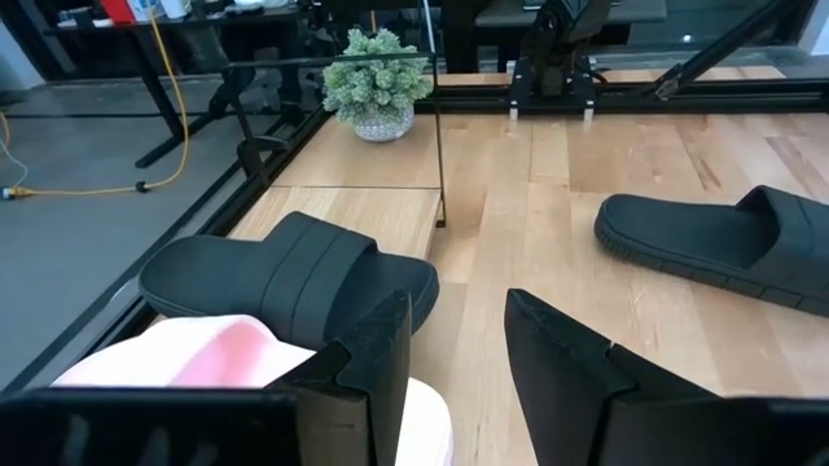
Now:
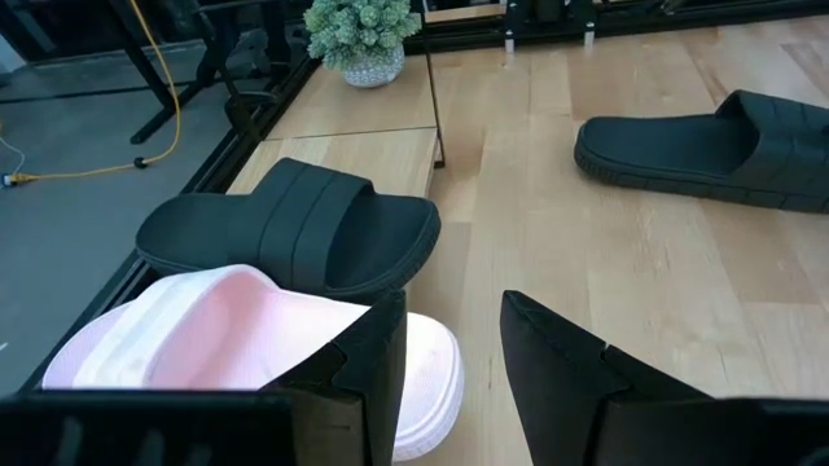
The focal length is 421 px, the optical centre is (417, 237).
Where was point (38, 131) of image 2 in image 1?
[45, 147]
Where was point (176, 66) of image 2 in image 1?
[190, 97]
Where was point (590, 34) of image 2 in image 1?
[589, 111]
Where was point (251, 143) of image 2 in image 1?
[260, 186]
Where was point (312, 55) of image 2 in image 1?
[327, 108]
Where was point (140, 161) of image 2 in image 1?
[142, 185]
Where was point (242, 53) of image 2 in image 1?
[256, 90]
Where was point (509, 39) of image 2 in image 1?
[514, 108]
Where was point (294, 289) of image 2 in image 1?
[292, 343]
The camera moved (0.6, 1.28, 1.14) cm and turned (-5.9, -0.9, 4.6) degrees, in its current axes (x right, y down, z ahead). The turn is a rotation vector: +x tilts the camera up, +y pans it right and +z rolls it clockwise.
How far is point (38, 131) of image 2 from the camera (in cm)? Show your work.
In image 1: (45, 147)
Lens distortion: small
Corrected for the turn = (45, 147) rotated by (5.9, 0.9, -4.6) degrees = (40, 133)
Shift in x = 40 - 38 = 2 px, too small to triangulate
Estimated depth ≈ 306.2 cm
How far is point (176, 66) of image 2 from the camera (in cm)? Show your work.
In image 1: (190, 97)
Lens distortion: small
Corrected for the turn = (190, 97) rotated by (5.9, 0.9, -4.6) degrees = (177, 68)
Shift in y = 68 - 66 = 2 px, too small to triangulate
Estimated depth ≈ 341.2 cm
